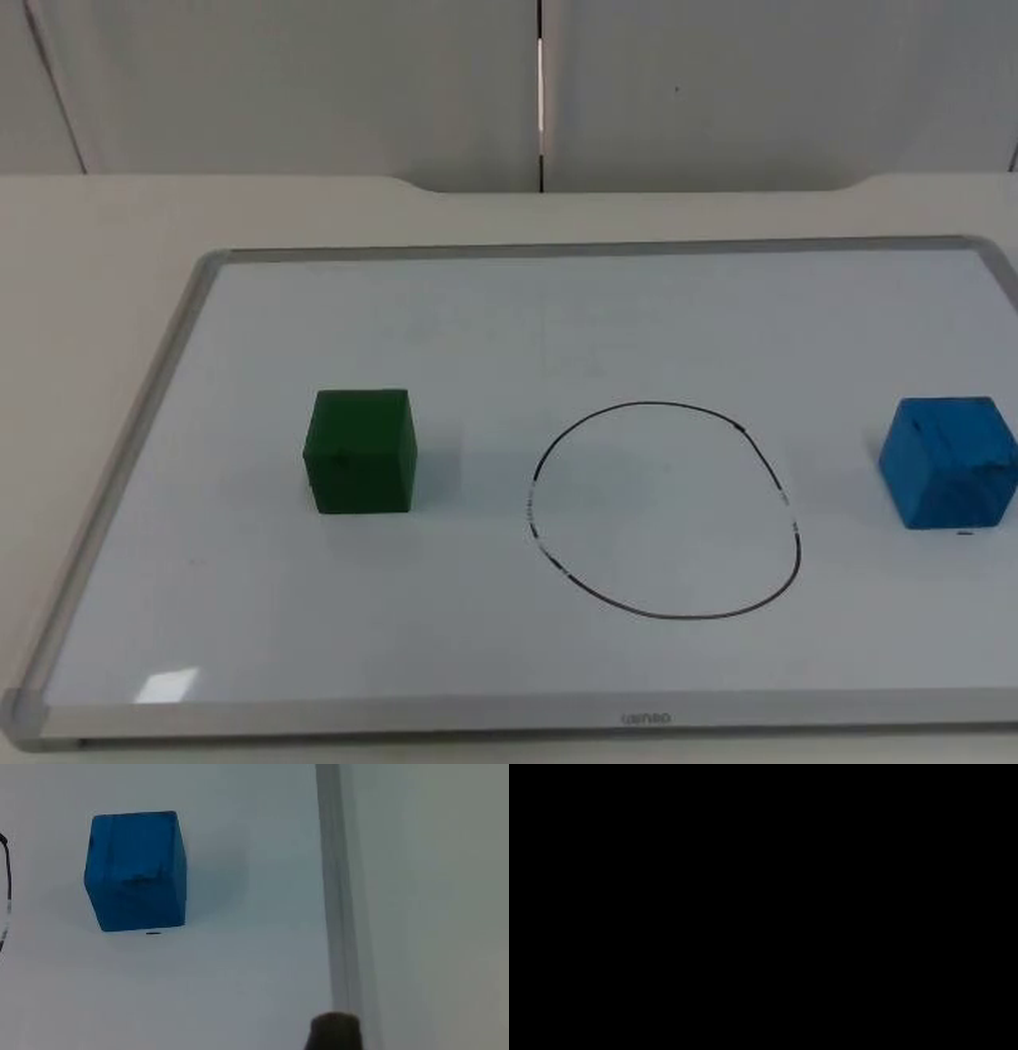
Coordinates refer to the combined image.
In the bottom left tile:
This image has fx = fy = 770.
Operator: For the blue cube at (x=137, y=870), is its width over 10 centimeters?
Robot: nope
